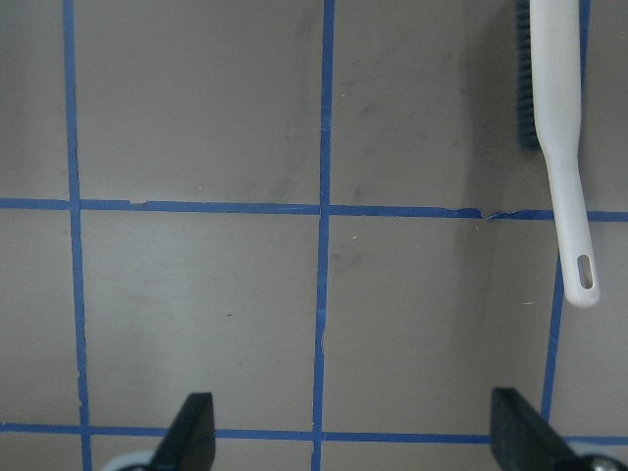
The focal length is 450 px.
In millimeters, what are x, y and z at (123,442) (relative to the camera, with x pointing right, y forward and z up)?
(-210, 484, -225)

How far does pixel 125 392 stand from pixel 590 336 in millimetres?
486

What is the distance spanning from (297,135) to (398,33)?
5.23 inches

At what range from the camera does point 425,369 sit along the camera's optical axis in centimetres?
47.0

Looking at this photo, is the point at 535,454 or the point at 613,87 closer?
the point at 535,454

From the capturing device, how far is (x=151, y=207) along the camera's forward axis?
44.7 centimetres

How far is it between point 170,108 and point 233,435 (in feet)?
1.12

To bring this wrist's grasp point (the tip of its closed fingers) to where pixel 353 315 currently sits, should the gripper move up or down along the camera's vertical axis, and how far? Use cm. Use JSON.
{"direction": "down", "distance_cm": 2.5}

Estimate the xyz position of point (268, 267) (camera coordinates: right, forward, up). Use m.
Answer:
(-0.052, 0.455, -0.035)

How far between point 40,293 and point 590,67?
0.58 m

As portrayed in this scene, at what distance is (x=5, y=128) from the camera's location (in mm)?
435

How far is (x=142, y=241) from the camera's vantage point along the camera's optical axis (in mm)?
452

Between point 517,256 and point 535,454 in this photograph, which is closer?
point 535,454

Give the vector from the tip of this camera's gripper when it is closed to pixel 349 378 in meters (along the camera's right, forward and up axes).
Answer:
(0.020, 0.312, -0.092)

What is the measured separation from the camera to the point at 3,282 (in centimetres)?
45.8

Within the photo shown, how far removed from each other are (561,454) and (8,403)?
0.55 m

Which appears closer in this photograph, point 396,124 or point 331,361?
point 396,124

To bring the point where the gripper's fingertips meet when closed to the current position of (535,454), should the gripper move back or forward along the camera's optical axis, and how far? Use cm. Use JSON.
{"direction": "back", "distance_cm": 4.4}

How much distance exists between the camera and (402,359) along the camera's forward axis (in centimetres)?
46.9

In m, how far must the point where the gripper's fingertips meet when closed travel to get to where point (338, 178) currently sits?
0.30

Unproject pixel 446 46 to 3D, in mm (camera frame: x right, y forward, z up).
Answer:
(119, 423, 174)

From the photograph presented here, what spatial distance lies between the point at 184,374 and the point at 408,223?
0.28 m

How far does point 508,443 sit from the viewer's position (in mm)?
131

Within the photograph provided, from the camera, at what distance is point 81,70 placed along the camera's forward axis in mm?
427

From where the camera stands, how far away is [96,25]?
0.42 metres
